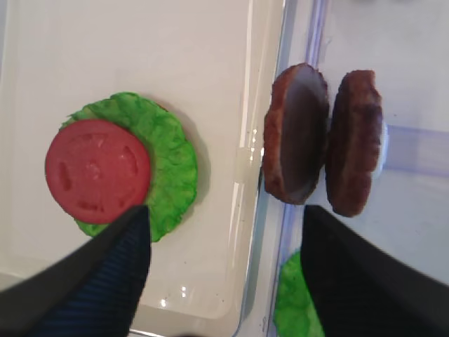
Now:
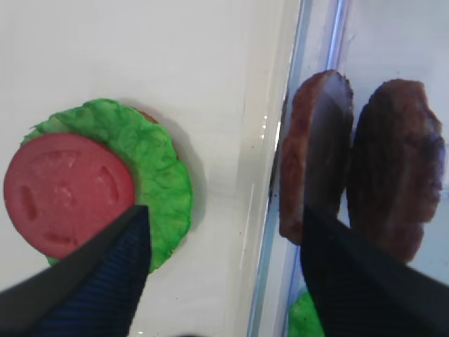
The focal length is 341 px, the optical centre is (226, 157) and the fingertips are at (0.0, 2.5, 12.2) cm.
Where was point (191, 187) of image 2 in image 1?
[196, 163]
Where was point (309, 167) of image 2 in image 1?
[285, 134]
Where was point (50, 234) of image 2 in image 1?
[81, 202]
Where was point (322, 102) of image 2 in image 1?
[295, 85]
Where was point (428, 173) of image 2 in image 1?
[369, 133]
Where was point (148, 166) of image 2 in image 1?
[162, 146]
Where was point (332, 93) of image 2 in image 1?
[305, 80]
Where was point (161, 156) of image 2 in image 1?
[172, 138]
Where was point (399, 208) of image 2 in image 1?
[350, 160]
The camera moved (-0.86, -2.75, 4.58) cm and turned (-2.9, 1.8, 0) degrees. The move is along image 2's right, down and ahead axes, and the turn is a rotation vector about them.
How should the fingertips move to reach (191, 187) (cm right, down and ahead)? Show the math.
In image 1: (196, 163)
Lens distortion: small
Corrected for the turn = (196, 163) rotated by (2.9, -1.8, 0) degrees = (185, 146)
Disparity in y = 146 - 187 = -41 px
Pixels from centre = 146 - 157 = -11 px
Depth = (focal length · move down - pixels from centre · move ahead) / disparity = (341 · (-2.75) - (-11) · 4.58) / (-41) = (-937.75 - (-50.38)) / (-41) = -887.37 / (-41) = 21.6 cm
Right of the camera = (x - centre x) · depth / focal length = (191 - 226) · 21.6 / 341 = -2.2 cm
Down from the camera = (y - centre y) · depth / focal length = (187 - 157) · 21.6 / 341 = 1.9 cm
From the fingertips = (right, down, depth) - fingertips = (-2.2, 1.9, 21.6) - (0.0, 2.5, 12.2) = (-2.2, -0.6, 9.4) cm
Is that point where the fingertips would close? no
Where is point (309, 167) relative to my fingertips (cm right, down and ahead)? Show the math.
In image 1: (285, 134)
Lens distortion: small
Corrected for the turn = (285, 134) rotated by (2.9, -1.8, 0) degrees = (274, 117)
Disparity in y = 117 - 167 = -50 px
Pixels from centre = 117 - 157 = -40 px
Depth = (focal length · move down - pixels from centre · move ahead) / disparity = (341 · (-2.75) - (-40) · 4.58) / (-50) = (-937.75 - (-183.2)) / (-50) = -754.55 / (-50) = 15.1 cm
Right of the camera = (x - centre x) · depth / focal length = (309 - 226) · 15.1 / 341 = 3.7 cm
Down from the camera = (y - centre y) · depth / focal length = (167 - 157) · 15.1 / 341 = 0.4 cm
From the fingertips = (right, down, depth) - fingertips = (3.7, 0.4, 15.1) - (0.0, 2.5, 12.2) = (3.7, -2.1, 2.9) cm
Is that point where the fingertips would close? no
